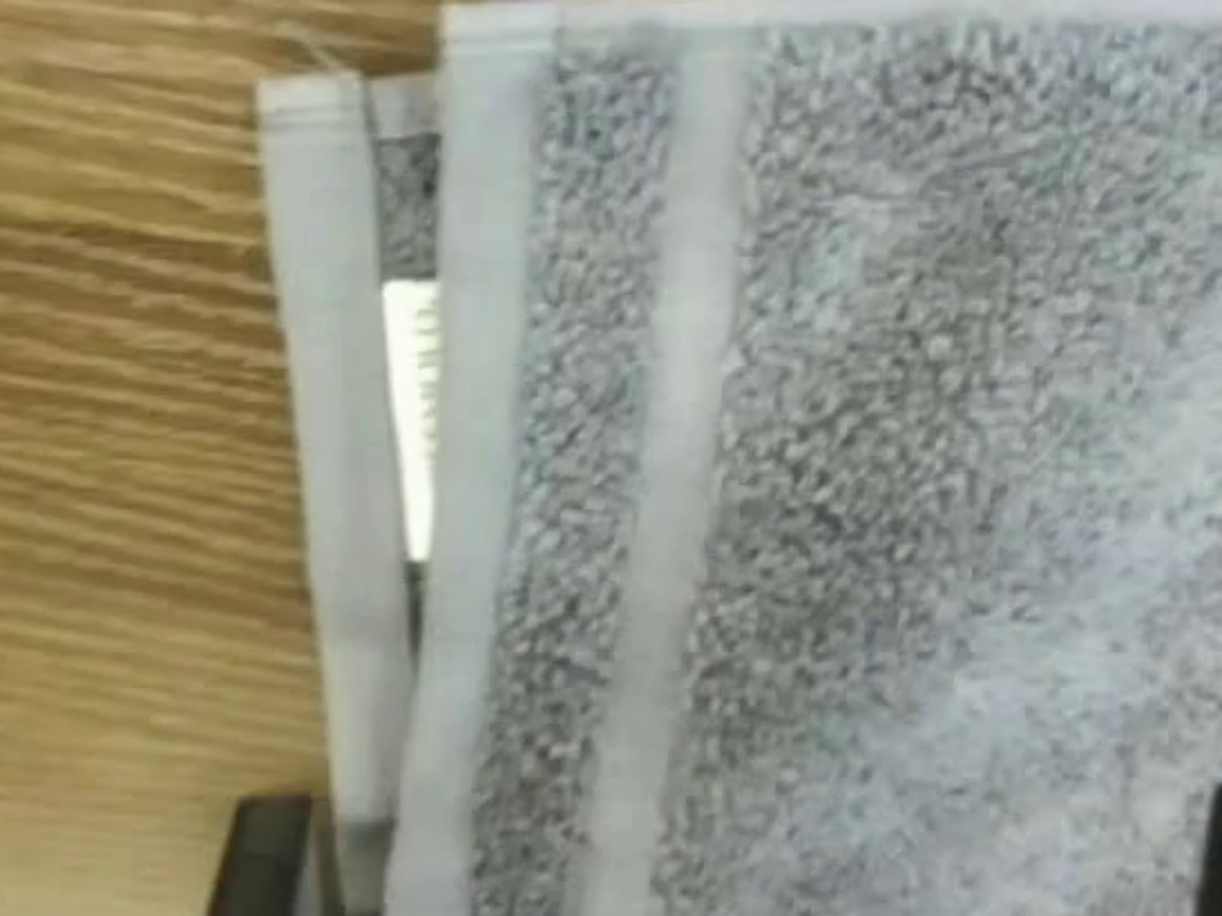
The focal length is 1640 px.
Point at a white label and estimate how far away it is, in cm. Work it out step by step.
Location: (414, 293)
Opposite edges: (408, 279), (424, 560)
Span in the image = sqrt((424 - 408)^2 + (560 - 279)^2) = 281 px
Physical span ≈ 4.2 cm
Depth = focal length * physical span / span in the image = 1640 * 4.2 / 281 = 24.5 cm
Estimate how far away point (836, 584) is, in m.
0.248
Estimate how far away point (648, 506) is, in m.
0.245
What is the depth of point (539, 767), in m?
0.264
